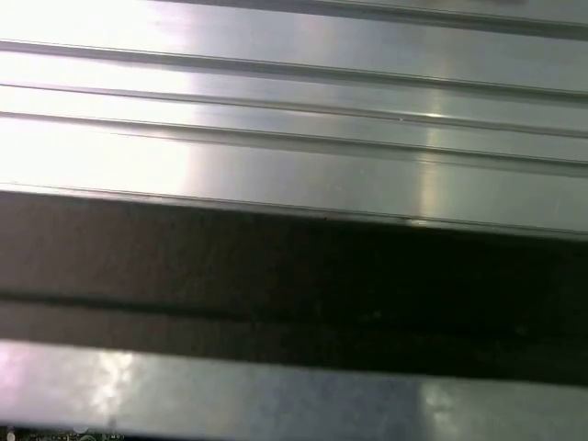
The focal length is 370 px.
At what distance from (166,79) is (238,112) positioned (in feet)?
0.141

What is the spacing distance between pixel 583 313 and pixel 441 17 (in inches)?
6.79

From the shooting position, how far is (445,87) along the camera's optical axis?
19.6 centimetres

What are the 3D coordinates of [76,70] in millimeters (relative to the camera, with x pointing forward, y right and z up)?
(196, -118, 85)

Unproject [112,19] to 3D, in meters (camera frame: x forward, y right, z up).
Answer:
(0.196, -0.098, 0.112)

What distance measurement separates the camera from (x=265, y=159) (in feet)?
0.649

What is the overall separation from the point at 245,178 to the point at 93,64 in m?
0.104

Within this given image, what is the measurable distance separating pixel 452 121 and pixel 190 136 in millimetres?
142

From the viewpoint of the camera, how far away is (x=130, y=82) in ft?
0.644

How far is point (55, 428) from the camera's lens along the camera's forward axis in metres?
0.176

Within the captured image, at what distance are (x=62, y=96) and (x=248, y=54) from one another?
0.340 ft

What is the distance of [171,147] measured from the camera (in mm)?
198

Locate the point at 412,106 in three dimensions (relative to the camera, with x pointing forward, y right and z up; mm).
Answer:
(196, 65, 65)

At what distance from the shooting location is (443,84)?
0.195 meters

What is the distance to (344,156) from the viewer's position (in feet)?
0.649

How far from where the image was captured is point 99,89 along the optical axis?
196mm

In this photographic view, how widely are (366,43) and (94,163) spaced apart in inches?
6.34

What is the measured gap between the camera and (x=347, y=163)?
7.78 inches
